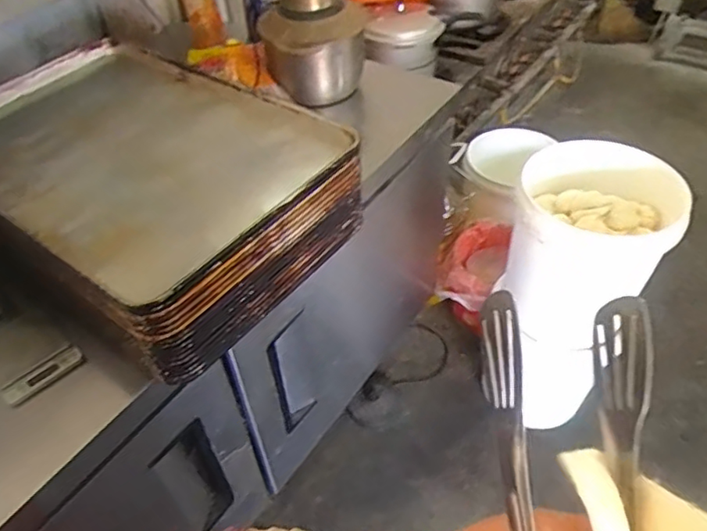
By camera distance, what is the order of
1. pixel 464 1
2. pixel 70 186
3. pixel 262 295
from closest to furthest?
pixel 262 295
pixel 70 186
pixel 464 1

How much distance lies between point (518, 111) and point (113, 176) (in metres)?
2.04

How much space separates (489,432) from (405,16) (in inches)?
53.78

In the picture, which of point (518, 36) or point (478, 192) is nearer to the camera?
point (478, 192)

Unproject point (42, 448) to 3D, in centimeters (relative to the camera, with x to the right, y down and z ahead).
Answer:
(-46.2, 27.2, 81.7)

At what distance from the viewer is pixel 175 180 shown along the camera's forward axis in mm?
769

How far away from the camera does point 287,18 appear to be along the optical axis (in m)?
1.09

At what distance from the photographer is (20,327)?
0.77 m

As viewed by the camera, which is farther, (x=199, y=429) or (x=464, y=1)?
(x=464, y=1)

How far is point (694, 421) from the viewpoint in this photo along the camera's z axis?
1.55m

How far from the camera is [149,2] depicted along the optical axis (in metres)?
1.35

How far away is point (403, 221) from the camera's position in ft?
4.04

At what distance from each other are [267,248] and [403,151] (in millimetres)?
483

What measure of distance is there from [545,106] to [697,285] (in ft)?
3.38

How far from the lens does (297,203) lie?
2.395 feet

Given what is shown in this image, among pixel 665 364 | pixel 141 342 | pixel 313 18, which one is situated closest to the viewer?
pixel 141 342

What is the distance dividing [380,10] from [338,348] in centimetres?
125.4

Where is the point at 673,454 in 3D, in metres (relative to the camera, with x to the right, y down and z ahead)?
(0.802, 0.477, 1.469)

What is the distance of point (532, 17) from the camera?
247.6 cm

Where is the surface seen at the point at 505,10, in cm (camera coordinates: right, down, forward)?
(60.9, -102.8, 239.7)

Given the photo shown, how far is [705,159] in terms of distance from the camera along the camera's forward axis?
7.750 feet

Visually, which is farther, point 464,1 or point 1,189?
point 464,1

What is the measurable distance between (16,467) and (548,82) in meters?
2.46
